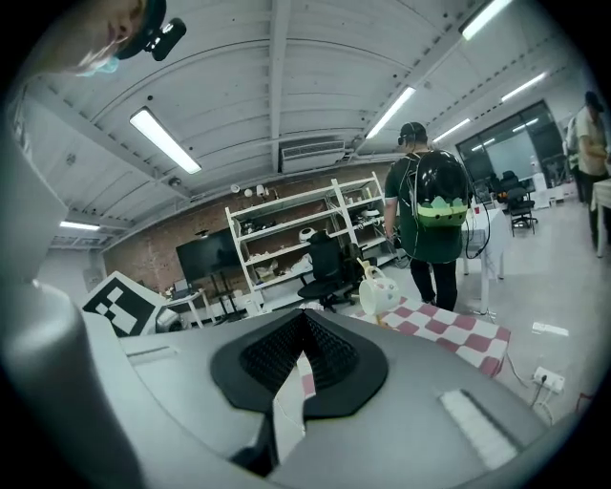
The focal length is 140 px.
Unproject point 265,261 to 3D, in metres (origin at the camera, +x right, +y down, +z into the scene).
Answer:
(-0.711, 0.363, 2.510)

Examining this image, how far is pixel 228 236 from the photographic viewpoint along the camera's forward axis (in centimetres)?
236.8

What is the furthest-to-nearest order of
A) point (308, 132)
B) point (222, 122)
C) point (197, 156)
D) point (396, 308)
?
point (308, 132), point (197, 156), point (222, 122), point (396, 308)

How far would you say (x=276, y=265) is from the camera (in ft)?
7.918

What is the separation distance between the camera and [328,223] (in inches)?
120.44

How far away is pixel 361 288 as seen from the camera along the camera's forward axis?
402 mm

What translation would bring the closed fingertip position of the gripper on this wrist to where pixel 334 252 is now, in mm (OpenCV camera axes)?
(421, 116, 1937)

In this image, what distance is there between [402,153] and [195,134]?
15.857 feet

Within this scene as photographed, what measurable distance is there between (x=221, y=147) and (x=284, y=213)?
1.680 meters

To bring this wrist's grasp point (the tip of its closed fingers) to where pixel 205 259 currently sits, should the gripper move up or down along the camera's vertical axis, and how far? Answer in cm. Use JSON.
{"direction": "down", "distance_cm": 27.7}

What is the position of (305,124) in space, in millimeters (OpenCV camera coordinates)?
(-12, -1908, 1998)

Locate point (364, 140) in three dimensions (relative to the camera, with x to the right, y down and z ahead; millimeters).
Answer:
(1164, -1994, 2431)

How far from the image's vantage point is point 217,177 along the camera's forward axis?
2.551 meters

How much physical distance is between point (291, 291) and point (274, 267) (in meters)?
0.772

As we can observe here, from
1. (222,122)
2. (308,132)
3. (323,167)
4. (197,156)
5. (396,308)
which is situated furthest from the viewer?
(323,167)

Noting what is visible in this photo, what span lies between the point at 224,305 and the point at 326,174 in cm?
362.2

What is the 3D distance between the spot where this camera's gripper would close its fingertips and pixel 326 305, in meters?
1.911

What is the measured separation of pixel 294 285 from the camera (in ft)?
9.394

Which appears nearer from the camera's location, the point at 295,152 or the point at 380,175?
the point at 295,152

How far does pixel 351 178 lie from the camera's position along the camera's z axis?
3306 mm

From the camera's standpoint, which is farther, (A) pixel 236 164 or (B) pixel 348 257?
(A) pixel 236 164

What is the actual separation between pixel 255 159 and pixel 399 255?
138.56 inches

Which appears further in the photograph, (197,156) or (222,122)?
(197,156)

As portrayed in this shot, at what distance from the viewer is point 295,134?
214.9 centimetres

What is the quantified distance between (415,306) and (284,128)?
2.681 m

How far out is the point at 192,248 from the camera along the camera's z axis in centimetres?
222.2

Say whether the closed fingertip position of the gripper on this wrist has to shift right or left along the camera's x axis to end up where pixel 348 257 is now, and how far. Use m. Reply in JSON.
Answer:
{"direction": "right", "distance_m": 0.635}
